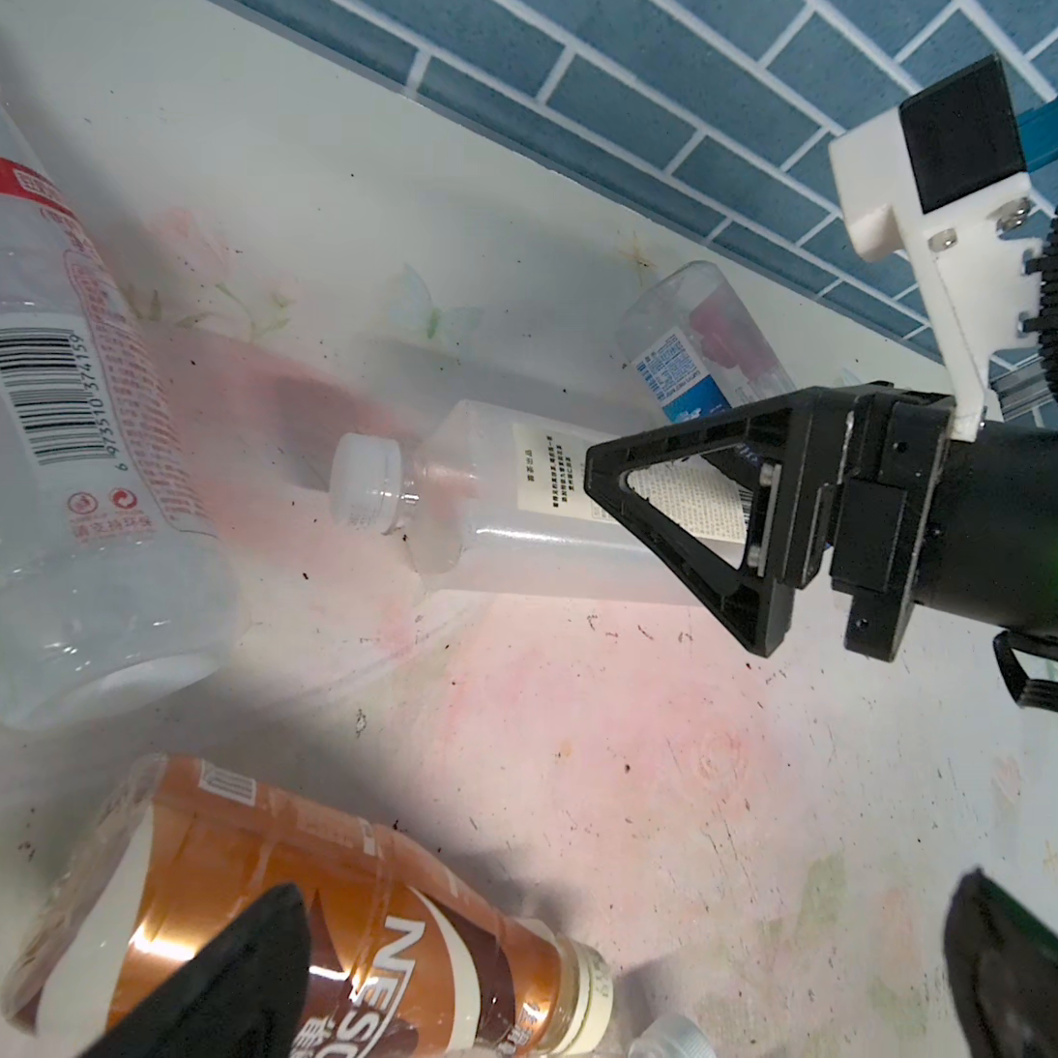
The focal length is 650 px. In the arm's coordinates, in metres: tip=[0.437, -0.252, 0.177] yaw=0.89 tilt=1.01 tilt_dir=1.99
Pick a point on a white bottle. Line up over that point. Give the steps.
White bottle: pixel (78, 556)
Spot straight below the gripper: (375, 869)
Offset right in the picture ~ -0.080 m
Offset up in the picture ~ 0.067 m
Picture right, in the arm's axes = (cos(yaw), sin(yaw)) = (cos(0.89), sin(0.89)) = (0.629, 0.777)
Picture up, in the arm's axes = (-sin(yaw), cos(yaw)) = (-0.777, 0.629)
Move = offset right * picture right + offset up * picture up = -0.080 * (0.629, 0.777) + 0.067 * (-0.777, 0.629) = (-0.102, -0.020) m
Target = tip + move = (0.437, -0.252) + (-0.102, -0.020) = (0.335, -0.272) m
Length of the move = sqrt((-0.102)**2 + (-0.020)**2) = 0.104 m
Lined up to begin with (within 0.02 m)? 0.104 >= 0.02, so no
